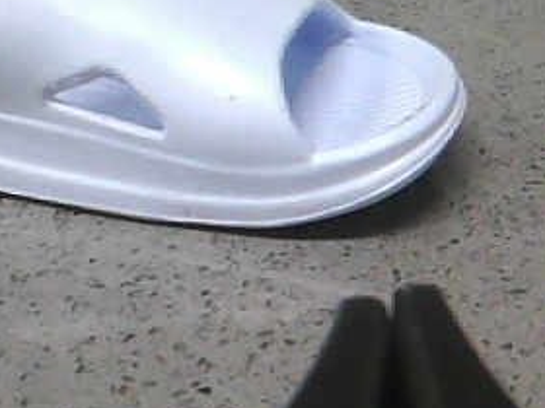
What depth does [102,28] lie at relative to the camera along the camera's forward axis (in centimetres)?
24.5

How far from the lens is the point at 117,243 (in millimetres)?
252

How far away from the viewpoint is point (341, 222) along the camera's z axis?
256mm

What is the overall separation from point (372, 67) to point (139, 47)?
75 millimetres

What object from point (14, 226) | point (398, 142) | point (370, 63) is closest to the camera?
point (398, 142)

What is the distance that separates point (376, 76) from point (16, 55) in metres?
0.099

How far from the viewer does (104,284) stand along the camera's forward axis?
239 millimetres

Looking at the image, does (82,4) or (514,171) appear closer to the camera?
(82,4)

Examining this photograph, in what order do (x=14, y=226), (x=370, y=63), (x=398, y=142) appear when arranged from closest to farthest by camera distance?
(x=398, y=142) → (x=14, y=226) → (x=370, y=63)

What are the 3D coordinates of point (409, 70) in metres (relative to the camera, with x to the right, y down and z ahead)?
(0.040, -0.039, 0.273)

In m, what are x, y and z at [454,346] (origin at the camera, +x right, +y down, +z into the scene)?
(0.019, 0.015, 0.098)

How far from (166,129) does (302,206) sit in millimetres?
39

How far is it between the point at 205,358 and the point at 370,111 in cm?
8.4

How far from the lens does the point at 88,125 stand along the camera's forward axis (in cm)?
25.1

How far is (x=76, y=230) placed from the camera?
258 mm

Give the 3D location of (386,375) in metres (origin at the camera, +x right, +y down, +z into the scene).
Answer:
(0.011, 0.017, 0.094)

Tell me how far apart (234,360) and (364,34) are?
0.411ft

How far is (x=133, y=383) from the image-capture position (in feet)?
0.695

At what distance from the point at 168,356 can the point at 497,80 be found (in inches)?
6.36

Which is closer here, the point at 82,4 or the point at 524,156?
the point at 82,4

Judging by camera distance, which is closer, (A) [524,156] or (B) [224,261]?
(B) [224,261]

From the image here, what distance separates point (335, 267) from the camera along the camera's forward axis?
0.241 m

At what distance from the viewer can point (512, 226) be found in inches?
9.92
